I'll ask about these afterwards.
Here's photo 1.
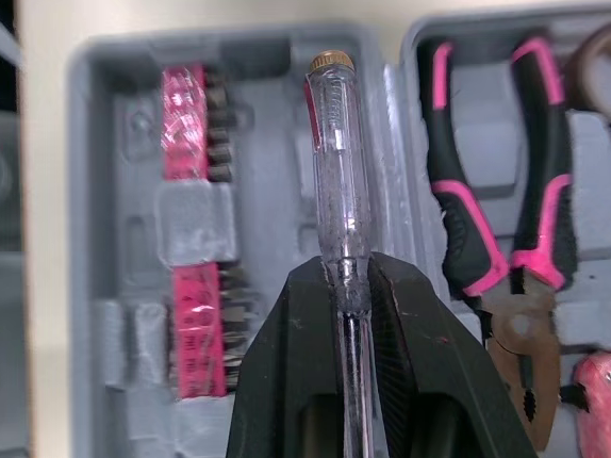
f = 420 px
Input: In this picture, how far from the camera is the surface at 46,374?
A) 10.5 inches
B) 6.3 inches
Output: B) 6.3 inches
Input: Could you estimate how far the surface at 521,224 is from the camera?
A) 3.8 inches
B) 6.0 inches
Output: B) 6.0 inches
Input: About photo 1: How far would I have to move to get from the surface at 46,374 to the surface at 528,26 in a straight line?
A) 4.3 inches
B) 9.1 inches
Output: B) 9.1 inches
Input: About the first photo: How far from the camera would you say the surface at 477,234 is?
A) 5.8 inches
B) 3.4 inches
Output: A) 5.8 inches
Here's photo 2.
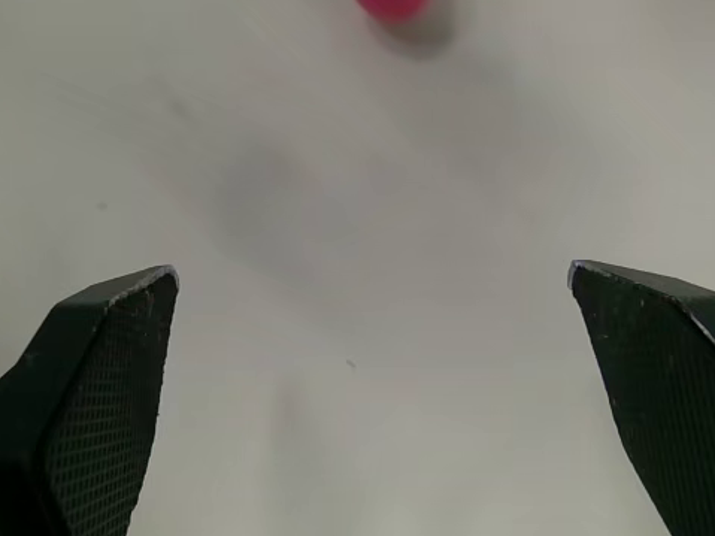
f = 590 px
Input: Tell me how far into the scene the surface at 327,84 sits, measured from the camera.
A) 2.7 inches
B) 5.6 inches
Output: B) 5.6 inches
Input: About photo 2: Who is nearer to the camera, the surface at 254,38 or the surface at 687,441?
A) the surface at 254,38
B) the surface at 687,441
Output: B) the surface at 687,441
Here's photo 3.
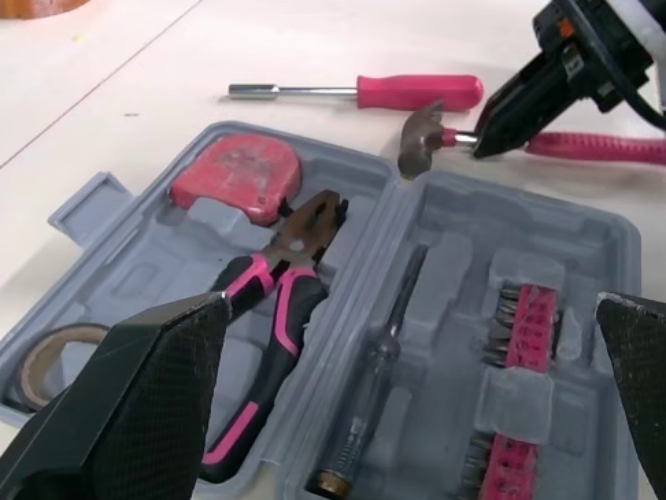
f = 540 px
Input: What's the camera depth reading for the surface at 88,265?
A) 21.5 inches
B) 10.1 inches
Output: B) 10.1 inches
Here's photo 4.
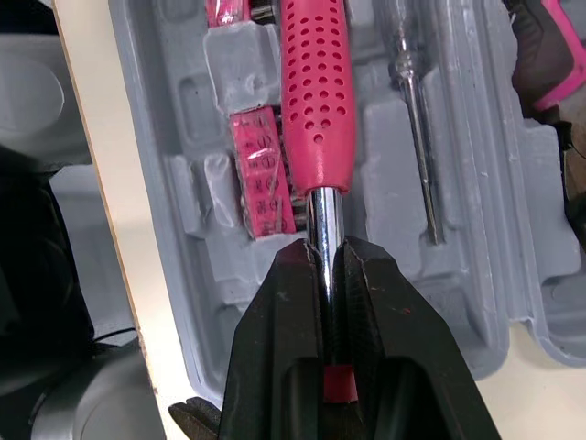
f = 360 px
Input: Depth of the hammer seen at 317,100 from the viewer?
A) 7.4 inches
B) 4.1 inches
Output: B) 4.1 inches
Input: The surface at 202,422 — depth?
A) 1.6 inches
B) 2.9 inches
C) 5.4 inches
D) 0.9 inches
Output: B) 2.9 inches
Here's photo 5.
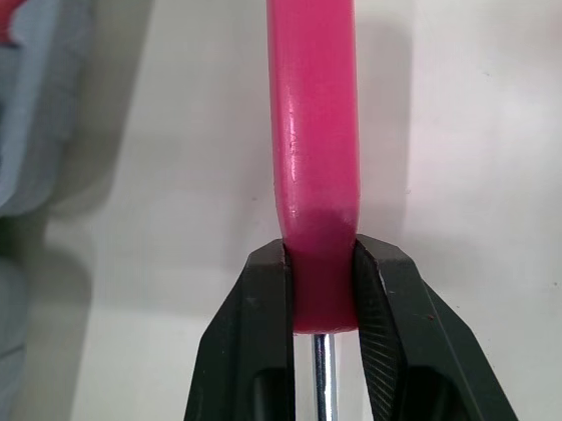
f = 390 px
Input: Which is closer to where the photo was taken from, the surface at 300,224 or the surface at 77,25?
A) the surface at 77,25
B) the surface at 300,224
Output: B) the surface at 300,224
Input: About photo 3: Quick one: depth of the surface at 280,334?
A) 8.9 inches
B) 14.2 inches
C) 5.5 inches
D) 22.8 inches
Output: A) 8.9 inches
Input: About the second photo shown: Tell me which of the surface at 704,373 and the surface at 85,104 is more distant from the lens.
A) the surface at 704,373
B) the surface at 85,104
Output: B) the surface at 85,104
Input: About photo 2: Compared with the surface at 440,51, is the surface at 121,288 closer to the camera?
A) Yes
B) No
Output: A) Yes
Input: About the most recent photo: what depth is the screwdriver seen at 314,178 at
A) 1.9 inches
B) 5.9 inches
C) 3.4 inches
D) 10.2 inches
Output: C) 3.4 inches
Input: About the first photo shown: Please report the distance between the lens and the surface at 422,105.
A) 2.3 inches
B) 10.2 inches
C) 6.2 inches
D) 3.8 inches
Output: C) 6.2 inches
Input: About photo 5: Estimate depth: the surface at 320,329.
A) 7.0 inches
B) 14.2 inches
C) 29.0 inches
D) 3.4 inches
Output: D) 3.4 inches
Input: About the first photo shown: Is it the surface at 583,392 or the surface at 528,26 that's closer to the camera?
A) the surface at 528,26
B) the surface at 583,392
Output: B) the surface at 583,392
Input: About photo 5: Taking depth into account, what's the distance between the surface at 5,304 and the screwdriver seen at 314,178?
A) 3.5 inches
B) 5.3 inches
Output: A) 3.5 inches
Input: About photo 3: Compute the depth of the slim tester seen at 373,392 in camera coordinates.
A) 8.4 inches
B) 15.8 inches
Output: A) 8.4 inches
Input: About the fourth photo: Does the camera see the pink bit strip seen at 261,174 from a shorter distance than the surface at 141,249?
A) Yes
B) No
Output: A) Yes
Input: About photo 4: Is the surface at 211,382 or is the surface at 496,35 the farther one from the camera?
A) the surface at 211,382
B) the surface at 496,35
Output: A) the surface at 211,382
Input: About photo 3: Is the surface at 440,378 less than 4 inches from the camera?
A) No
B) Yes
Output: A) No
